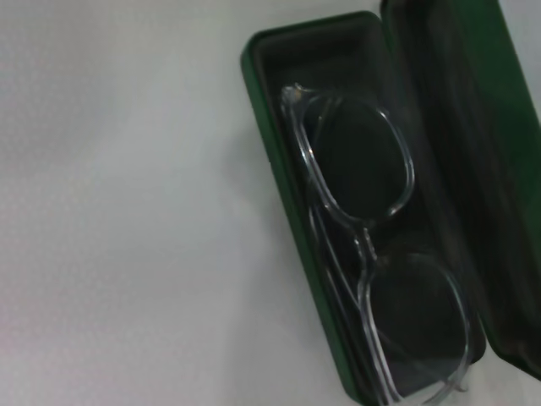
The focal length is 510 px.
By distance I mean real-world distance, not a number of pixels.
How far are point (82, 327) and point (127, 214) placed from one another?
4.5 centimetres

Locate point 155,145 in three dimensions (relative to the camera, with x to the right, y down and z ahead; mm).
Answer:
(-49, -24, 208)

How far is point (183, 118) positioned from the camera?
213mm

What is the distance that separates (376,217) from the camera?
220mm

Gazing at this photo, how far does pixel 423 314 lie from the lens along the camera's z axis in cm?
22.1

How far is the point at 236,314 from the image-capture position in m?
0.209

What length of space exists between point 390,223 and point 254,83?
0.273 feet

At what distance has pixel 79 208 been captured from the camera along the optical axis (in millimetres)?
197

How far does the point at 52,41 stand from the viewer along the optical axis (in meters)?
0.201

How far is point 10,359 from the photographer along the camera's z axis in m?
0.184

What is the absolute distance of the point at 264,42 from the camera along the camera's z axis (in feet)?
0.692

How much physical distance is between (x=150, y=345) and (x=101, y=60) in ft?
0.374

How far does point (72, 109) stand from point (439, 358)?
182mm

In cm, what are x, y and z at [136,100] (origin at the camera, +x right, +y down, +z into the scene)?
(-5.6, -4.2, 20.8)

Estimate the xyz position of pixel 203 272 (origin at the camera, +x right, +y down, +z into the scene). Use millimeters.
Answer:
(-30, 28, 207)

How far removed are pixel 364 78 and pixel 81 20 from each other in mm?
120

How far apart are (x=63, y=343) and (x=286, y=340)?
0.282 ft

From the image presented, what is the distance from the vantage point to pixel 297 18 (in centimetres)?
23.3
